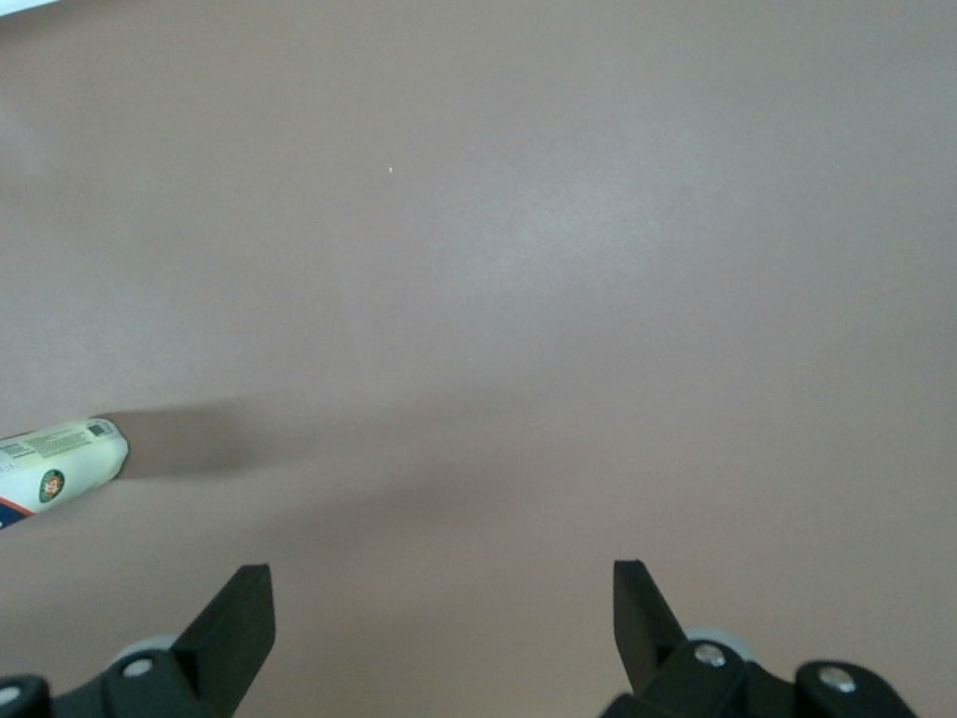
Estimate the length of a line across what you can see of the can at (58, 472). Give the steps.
True size ~ 6.8 cm
Endpoints: (41, 429), (70, 499)
Size in pixels = sqrt((70 - 41)**2 + (499 - 429)**2) = 76 px
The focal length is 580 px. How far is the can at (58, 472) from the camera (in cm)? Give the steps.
Depth = focal length * true size / size in pixels = 580 * 6.8 / 76 = 51.9 cm
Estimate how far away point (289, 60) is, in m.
0.579
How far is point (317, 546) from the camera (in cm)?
62.4
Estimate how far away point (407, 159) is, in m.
0.588
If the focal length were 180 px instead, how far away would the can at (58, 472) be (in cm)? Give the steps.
Depth = focal length * true size / size in pixels = 180 * 6.8 / 76 = 16.1 cm
